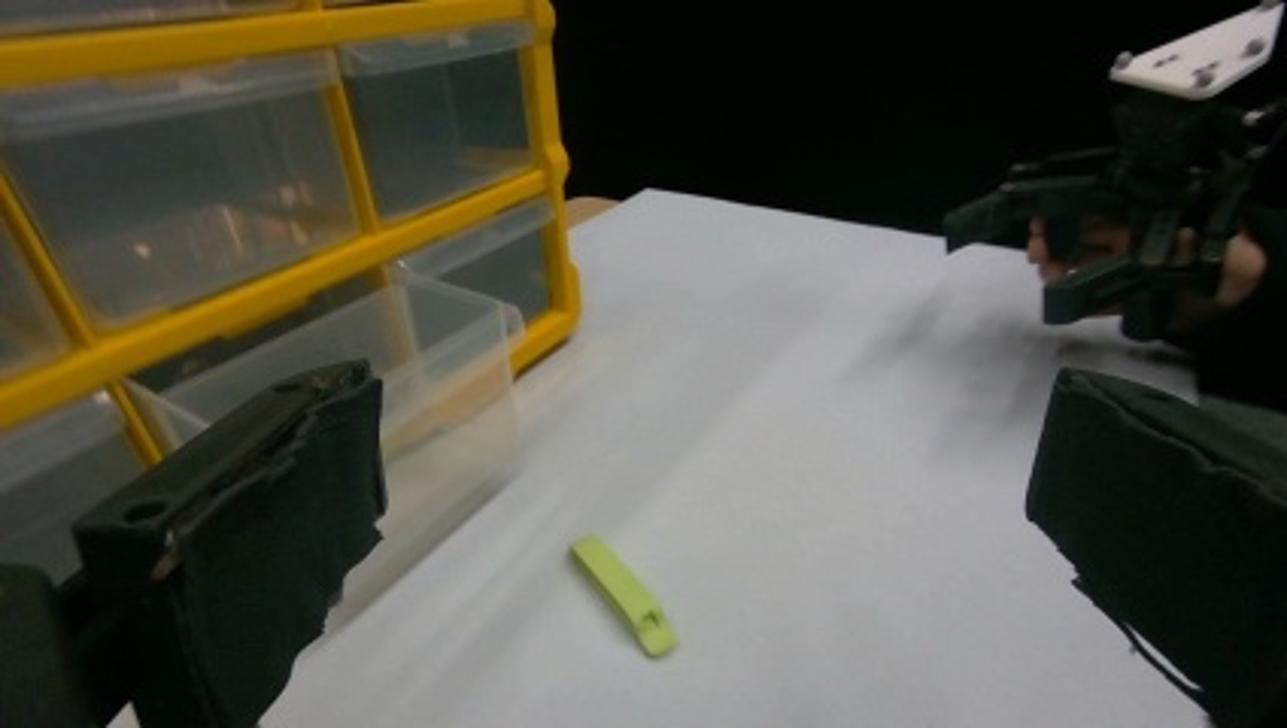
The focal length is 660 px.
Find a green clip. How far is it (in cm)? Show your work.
Pixel: (620, 596)
Edges: (583, 539), (670, 652)
Size in pixels = √((670 − 583)² + (652 − 539)²) = 143 px
Actual size ≈ 6.1 cm
Distance = focal length × actual size / size in pixels = 660 × 6.1 / 143 = 28.2 cm
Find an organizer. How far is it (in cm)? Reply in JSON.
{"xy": [277, 198], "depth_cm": 27.3}
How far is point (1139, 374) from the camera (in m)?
0.40
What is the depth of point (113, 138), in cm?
21.9
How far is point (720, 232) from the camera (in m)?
0.62
